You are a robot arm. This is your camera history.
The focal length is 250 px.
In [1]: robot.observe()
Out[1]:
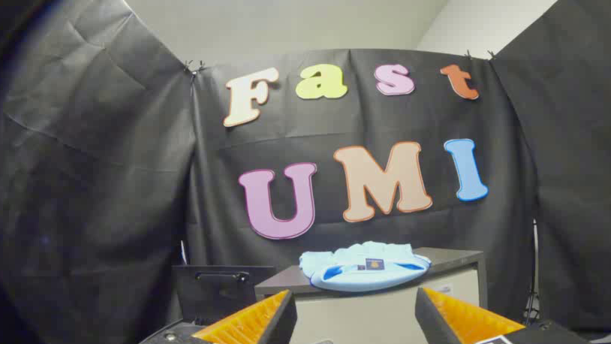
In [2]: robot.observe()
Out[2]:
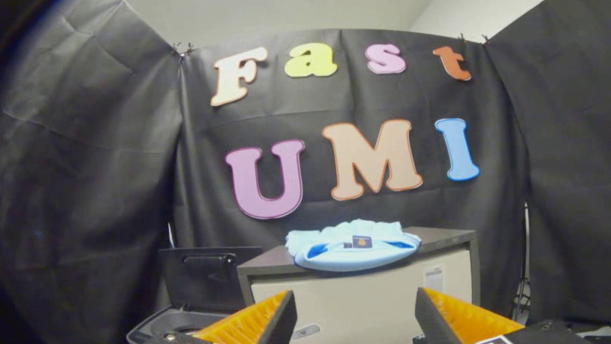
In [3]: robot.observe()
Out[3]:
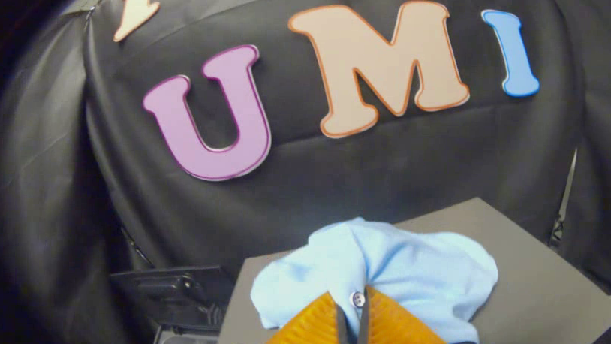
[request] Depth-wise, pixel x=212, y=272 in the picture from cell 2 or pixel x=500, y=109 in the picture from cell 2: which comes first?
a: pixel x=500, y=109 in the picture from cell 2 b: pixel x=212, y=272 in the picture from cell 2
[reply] b: pixel x=212, y=272 in the picture from cell 2
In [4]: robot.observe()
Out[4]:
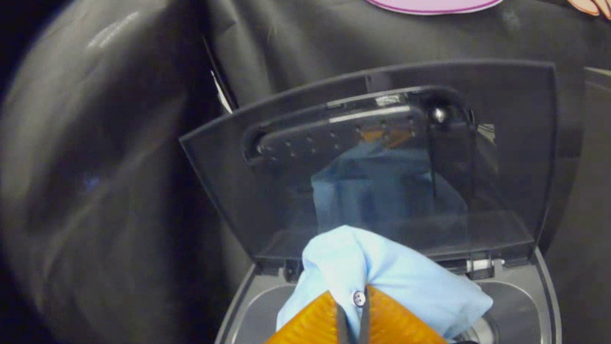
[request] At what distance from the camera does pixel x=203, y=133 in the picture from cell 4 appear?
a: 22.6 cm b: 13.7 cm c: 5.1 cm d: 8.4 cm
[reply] a: 22.6 cm
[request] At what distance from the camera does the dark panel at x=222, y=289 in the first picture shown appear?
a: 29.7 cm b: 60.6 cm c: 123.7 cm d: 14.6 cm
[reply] b: 60.6 cm
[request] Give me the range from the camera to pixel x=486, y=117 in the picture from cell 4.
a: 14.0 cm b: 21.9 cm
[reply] a: 14.0 cm
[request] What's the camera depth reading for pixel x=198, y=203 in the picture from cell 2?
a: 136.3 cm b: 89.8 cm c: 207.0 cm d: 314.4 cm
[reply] b: 89.8 cm
